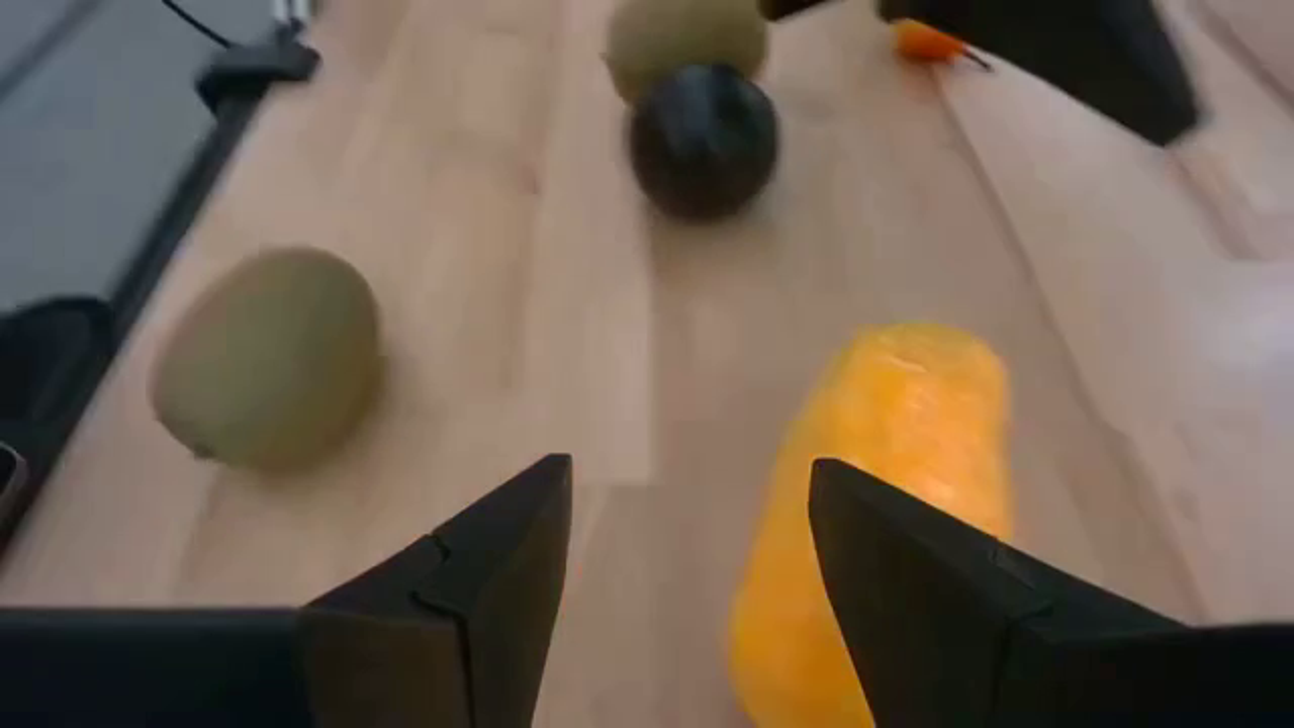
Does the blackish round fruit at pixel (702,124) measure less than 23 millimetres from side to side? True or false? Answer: false
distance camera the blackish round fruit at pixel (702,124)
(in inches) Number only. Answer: 9.0
